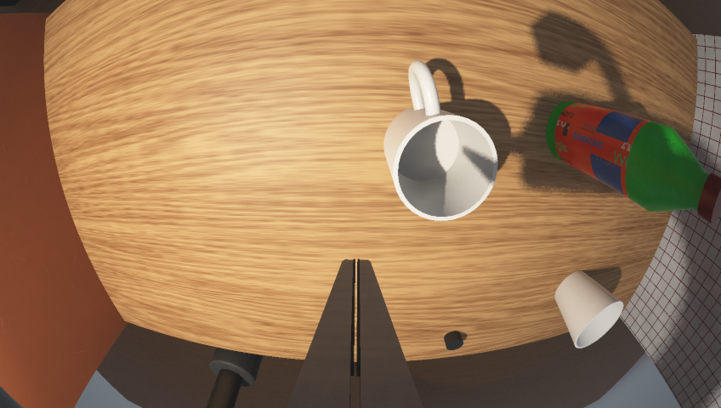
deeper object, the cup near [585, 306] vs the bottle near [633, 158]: the cup
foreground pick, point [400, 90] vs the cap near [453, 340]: point [400, 90]
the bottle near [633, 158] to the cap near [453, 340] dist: 30.8 cm
